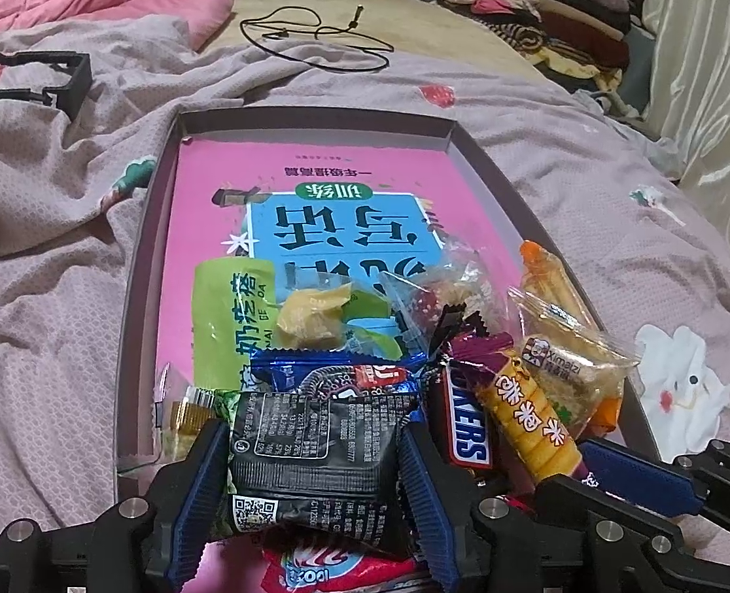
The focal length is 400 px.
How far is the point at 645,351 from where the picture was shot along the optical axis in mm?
227

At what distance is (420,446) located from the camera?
0.330ft

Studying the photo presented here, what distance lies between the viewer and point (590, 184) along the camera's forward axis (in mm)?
374

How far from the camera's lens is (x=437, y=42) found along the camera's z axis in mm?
769

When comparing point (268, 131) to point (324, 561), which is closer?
point (324, 561)

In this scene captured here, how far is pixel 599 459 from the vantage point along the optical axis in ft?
0.39

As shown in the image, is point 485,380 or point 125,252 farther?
point 125,252

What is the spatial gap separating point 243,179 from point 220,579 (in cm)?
22.9

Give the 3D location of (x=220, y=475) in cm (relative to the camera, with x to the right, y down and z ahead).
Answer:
(-3.8, 4.7, 9.4)

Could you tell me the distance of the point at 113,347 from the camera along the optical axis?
162mm

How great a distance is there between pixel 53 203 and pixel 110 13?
0.55 m

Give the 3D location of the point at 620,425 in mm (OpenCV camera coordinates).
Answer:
(135, 63, 172)

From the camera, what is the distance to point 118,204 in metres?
0.20

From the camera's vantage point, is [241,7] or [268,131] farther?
[241,7]

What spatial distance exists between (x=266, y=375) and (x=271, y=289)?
4.5 centimetres

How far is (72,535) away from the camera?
5.8 centimetres

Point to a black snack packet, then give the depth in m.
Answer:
[321, 454], 0.101 m

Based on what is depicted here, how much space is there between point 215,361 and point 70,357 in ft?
0.26
